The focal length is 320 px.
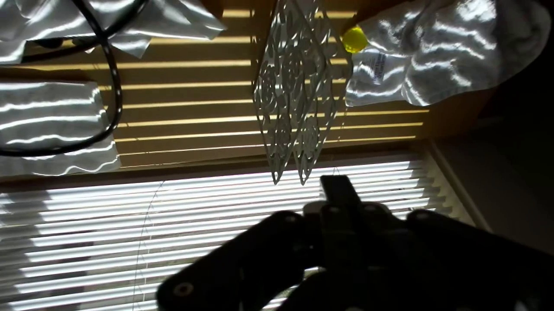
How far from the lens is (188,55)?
37.9 centimetres

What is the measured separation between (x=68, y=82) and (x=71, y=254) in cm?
24.4

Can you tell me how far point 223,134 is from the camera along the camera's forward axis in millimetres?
488

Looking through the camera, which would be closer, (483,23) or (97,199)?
(483,23)

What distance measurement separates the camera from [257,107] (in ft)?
1.458

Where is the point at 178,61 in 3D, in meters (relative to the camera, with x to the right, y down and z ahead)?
(-0.121, -0.116, 0.384)

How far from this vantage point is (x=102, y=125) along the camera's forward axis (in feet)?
1.391

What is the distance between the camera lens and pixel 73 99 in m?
0.386

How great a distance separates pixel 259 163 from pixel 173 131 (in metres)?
0.157

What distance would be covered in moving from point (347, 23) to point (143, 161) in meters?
0.360

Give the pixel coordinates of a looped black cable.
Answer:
(118,84)

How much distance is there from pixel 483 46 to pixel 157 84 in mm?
403

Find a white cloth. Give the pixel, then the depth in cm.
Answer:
(432,52), 39.0 cm

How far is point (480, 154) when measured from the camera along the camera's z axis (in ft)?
1.907

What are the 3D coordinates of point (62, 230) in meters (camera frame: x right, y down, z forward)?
(-0.318, 0.107, 0.466)

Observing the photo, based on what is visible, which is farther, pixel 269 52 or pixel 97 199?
pixel 97 199

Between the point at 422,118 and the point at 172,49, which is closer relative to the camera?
the point at 172,49

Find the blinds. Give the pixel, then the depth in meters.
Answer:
(108,224), 0.479 meters

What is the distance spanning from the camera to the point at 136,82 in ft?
1.297

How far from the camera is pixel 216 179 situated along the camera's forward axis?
537mm
